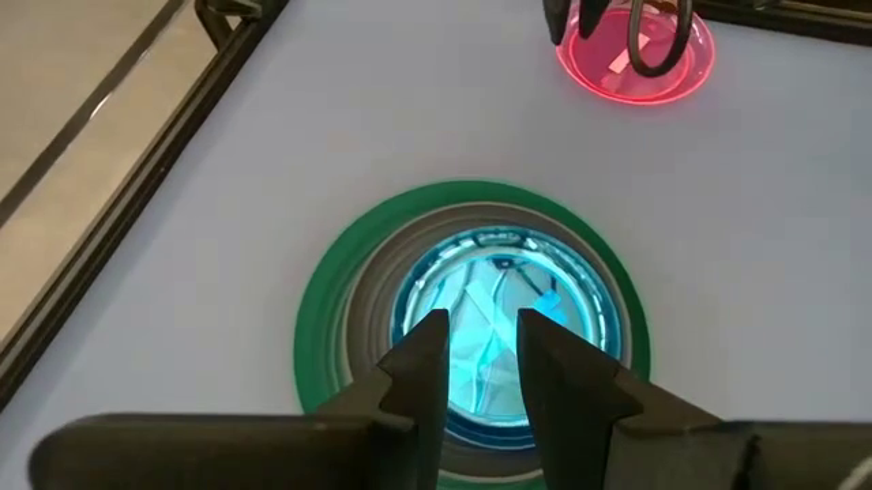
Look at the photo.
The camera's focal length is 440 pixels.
Do you know how far the fingertips are from the translucent cyan plate @ [500, 270], in cm? Round it. Digits only.
Answer: 23
in gripper-cam coordinates, is the round dark green plastic plate @ [319, 354] an up move or a down move?
Answer: down
left or right to line up w/ the round dark green plastic plate @ [319, 354]?
Answer: left
